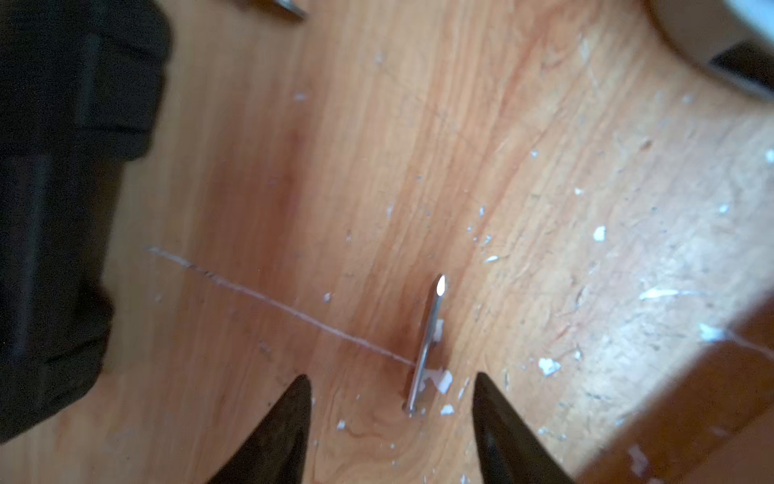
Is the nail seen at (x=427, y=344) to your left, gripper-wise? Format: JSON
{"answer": false}
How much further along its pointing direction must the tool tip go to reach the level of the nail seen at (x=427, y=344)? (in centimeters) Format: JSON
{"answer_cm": 2.2}
